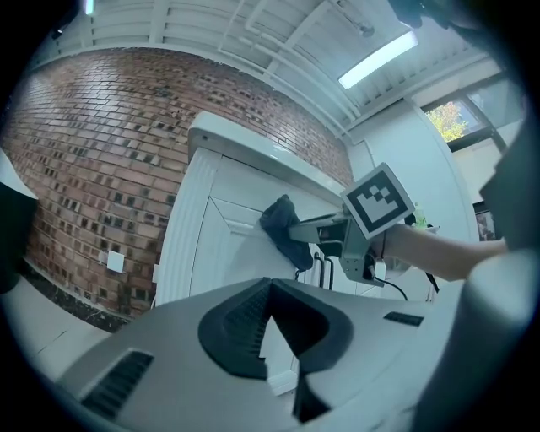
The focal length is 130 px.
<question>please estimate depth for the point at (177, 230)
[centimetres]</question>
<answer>around 17.4 cm</answer>
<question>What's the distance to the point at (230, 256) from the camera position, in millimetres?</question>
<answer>around 213 mm</answer>
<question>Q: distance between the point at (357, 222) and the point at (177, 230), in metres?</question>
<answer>around 0.249 m</answer>
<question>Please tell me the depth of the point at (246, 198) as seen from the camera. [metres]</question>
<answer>around 0.249 m</answer>
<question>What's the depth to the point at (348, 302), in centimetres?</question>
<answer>around 6.0 cm</answer>
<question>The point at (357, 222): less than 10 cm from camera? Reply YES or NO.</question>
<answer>NO</answer>
